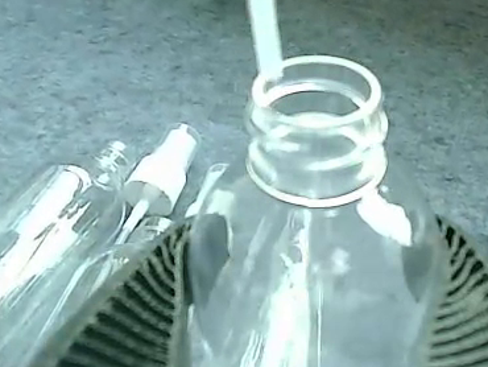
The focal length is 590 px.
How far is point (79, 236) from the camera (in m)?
0.23
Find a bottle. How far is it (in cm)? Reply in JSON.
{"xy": [317, 260], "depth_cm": 10.1}
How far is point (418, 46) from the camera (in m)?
0.39
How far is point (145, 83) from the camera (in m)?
0.34
